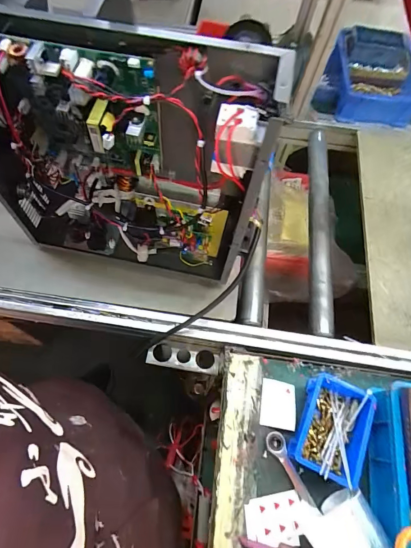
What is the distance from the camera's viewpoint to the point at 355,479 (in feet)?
1.608

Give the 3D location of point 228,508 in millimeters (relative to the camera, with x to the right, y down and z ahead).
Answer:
(34, 367, 496)

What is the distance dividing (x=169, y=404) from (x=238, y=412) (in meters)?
0.716

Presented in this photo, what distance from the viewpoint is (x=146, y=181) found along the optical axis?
0.563 meters

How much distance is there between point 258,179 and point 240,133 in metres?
0.055

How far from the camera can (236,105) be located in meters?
0.375

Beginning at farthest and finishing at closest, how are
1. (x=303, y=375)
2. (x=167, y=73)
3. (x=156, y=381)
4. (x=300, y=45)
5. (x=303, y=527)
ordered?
1. (x=156, y=381)
2. (x=300, y=45)
3. (x=303, y=375)
4. (x=303, y=527)
5. (x=167, y=73)

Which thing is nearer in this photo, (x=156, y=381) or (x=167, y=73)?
(x=167, y=73)

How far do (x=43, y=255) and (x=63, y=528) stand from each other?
23.43 inches

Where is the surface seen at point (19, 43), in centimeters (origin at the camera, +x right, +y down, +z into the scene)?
(-21.4, -26.4, 36.4)

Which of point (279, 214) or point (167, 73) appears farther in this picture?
point (279, 214)

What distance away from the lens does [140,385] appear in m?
1.229

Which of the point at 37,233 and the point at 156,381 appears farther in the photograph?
the point at 156,381

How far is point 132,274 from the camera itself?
2.213ft

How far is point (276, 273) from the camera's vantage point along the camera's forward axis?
906 mm

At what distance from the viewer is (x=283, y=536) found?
49.2cm

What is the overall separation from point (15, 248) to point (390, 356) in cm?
81.9

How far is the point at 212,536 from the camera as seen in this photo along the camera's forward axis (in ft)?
1.577

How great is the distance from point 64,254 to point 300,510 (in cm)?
64.4

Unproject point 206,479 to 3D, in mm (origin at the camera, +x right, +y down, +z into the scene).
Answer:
(0, 563, 867)

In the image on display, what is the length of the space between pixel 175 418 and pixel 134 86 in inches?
44.04

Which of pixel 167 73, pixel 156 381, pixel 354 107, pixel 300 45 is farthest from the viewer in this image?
pixel 156 381

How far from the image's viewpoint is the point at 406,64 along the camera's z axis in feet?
2.965
